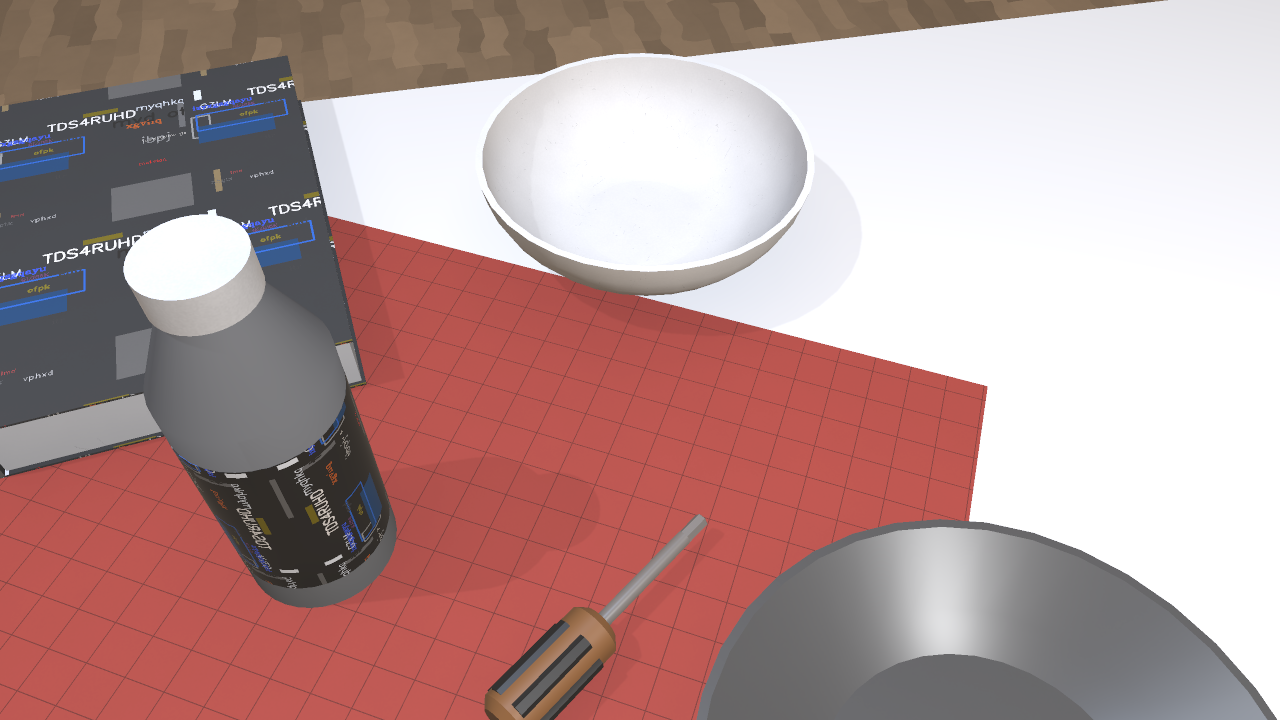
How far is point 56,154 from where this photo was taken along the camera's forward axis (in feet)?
1.451

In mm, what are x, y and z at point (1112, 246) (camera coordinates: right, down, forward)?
(220, -53, 457)

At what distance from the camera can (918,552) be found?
33.0 centimetres

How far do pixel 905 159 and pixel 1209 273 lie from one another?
0.485ft

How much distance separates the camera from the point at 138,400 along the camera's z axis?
36.4 cm

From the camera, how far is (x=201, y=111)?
1.522ft

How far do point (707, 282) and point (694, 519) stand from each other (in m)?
0.101

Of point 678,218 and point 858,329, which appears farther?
point 678,218

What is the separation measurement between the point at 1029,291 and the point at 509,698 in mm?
288

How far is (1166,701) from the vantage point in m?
0.307

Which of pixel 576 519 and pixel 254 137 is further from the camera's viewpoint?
pixel 254 137

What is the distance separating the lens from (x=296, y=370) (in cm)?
26.3

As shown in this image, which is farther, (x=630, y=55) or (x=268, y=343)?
(x=630, y=55)

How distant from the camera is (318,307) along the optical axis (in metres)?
0.386

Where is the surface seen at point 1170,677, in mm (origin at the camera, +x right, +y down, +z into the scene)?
(167, 100, 308)

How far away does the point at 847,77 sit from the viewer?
1.765 ft

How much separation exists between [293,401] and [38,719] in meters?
0.150
